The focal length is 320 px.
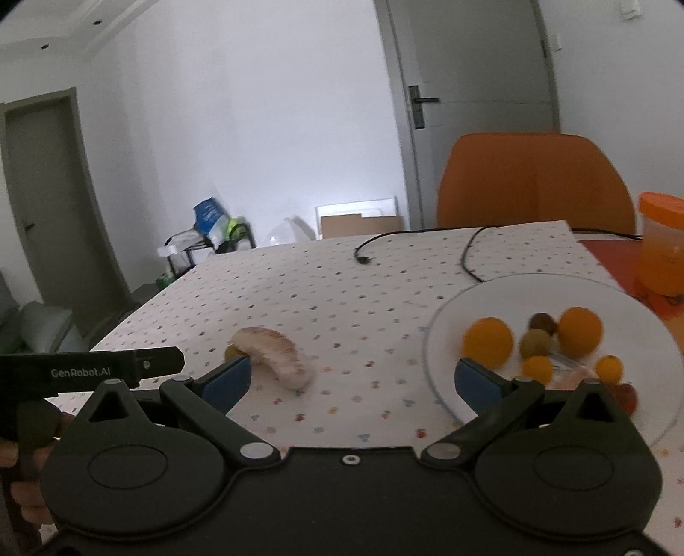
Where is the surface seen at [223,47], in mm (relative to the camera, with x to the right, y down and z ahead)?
(-783, -1431, 1432)

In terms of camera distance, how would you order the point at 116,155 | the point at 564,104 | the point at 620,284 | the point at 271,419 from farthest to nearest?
the point at 116,155
the point at 564,104
the point at 620,284
the point at 271,419

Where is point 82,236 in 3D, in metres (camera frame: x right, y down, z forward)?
(-2.180, -0.381, 1.874)

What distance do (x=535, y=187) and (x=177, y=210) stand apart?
87.20 inches

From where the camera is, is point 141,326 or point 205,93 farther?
point 205,93

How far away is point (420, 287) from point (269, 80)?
171.2 centimetres

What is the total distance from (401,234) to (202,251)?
6.062 feet

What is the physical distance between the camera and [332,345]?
29.9 centimetres

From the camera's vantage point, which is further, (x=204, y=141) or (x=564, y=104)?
(x=204, y=141)

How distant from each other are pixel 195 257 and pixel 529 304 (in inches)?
90.09

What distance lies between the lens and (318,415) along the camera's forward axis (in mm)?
222

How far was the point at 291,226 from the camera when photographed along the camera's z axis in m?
1.720

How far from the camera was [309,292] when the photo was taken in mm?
404

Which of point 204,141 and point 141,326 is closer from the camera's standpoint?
point 141,326

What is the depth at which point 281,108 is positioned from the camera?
1.577 m

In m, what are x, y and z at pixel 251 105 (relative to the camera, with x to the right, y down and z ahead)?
(-0.590, -1.038, 1.593)

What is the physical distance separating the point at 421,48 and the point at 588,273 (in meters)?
1.515

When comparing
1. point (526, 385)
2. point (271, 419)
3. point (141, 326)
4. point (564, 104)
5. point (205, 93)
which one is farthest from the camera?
point (205, 93)

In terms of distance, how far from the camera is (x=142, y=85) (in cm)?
160.0

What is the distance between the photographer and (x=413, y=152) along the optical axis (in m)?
1.547

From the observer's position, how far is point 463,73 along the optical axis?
1.288 m

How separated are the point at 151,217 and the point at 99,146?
875 mm

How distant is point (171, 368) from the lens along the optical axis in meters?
0.177
